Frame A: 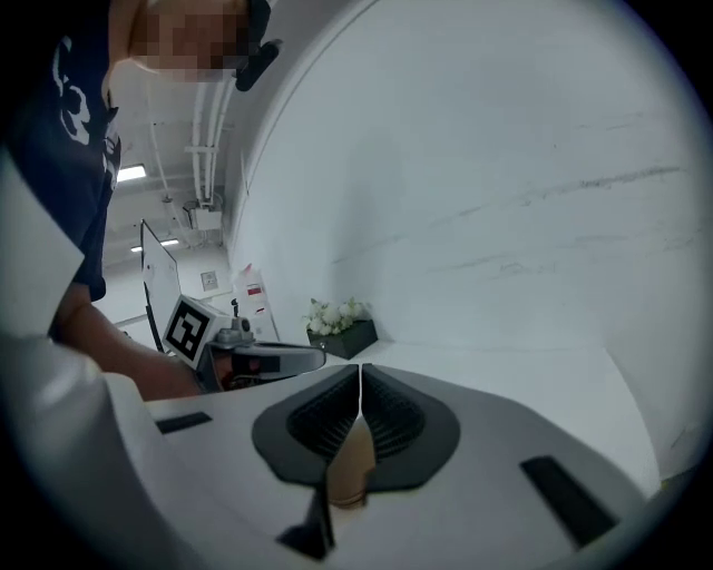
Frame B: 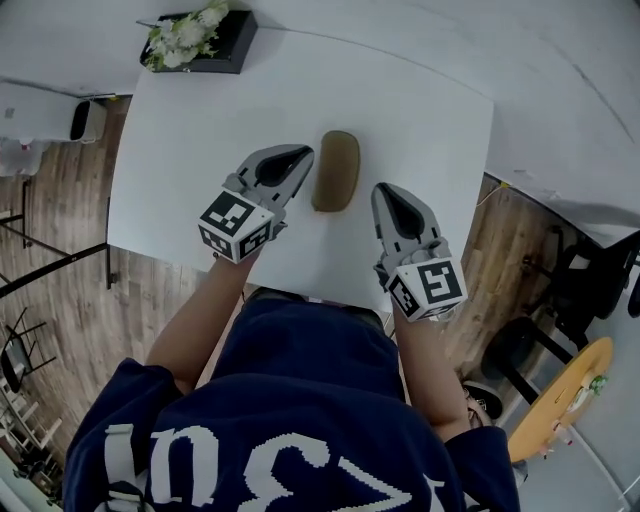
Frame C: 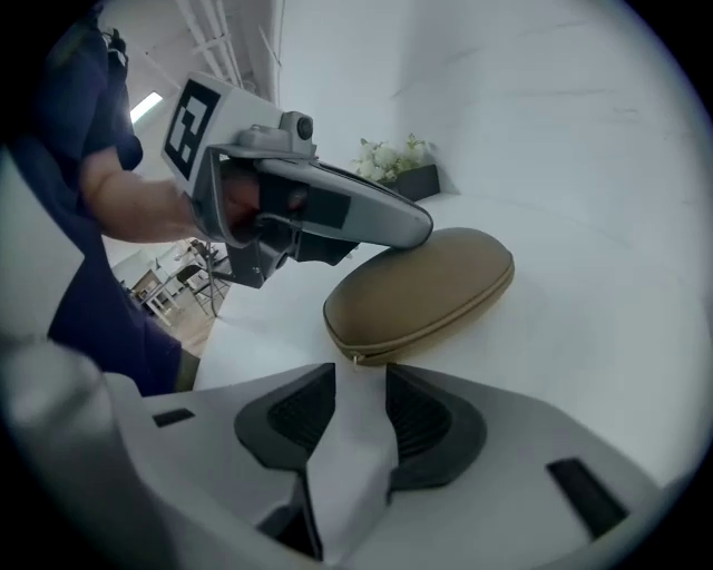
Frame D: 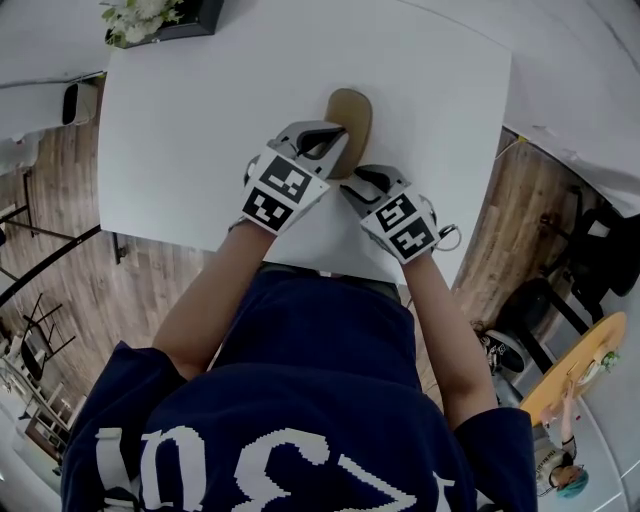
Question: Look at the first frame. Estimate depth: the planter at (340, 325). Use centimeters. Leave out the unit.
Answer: 55.1

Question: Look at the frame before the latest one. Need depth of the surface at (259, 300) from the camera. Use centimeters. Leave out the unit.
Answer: 28.9

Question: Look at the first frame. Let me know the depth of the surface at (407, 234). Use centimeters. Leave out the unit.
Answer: 41.5

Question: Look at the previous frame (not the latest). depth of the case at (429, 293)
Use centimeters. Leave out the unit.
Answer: 10.9

